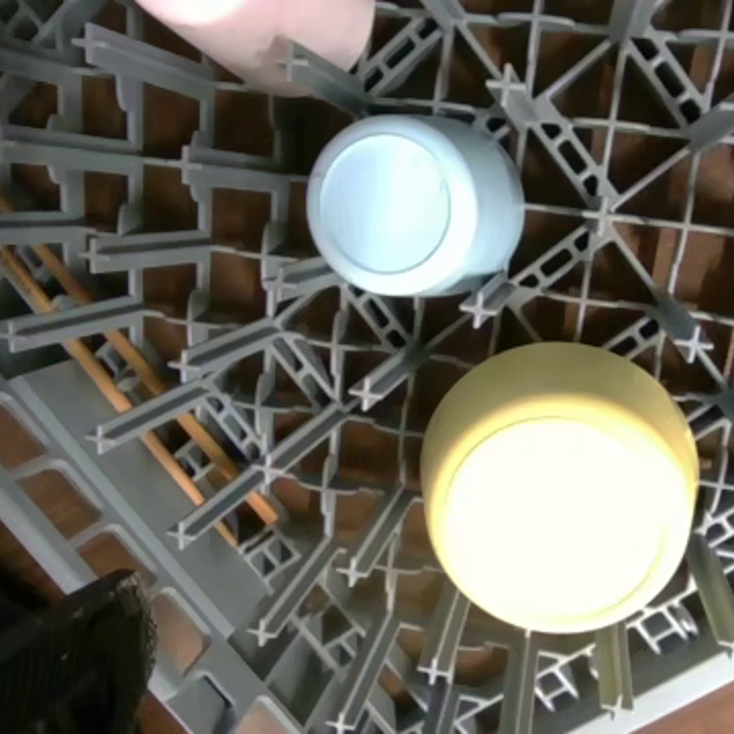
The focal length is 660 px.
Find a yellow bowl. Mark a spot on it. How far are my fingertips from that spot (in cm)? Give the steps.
Where the fingertips would meet: pixel (463, 608), depth ≈ 9.5 cm
Yellow bowl: pixel (559, 455), depth ≈ 23.8 cm
Ahead = object depth - fingertip depth = 23.8 - 9.5 = 14.3 cm
Right of the fingertips ≈ 3.4 cm
Down from the fingertips ≈ -0.2 cm
Distance = √(ahead² + right² + down²) = √(14.3² + 3.4² + (-0.2)²) = 14.7 cm
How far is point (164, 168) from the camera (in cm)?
32.8
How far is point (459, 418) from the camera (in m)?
0.26
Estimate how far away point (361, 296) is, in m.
0.32
